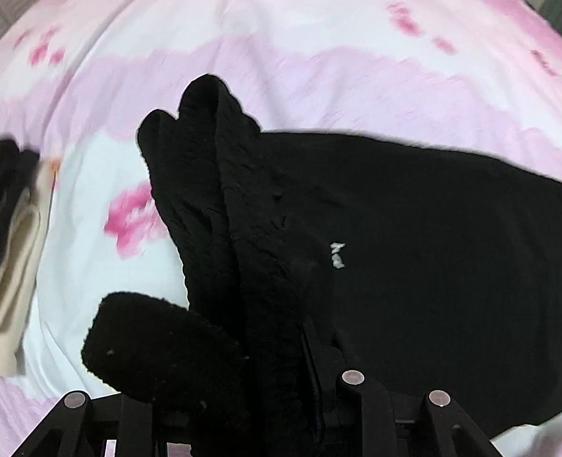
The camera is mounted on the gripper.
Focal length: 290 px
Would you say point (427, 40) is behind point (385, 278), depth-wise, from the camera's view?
Yep.
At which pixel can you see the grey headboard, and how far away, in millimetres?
This image doesn't seem to have a grey headboard in it.
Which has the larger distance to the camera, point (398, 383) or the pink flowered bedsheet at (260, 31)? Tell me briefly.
Probably the pink flowered bedsheet at (260, 31).
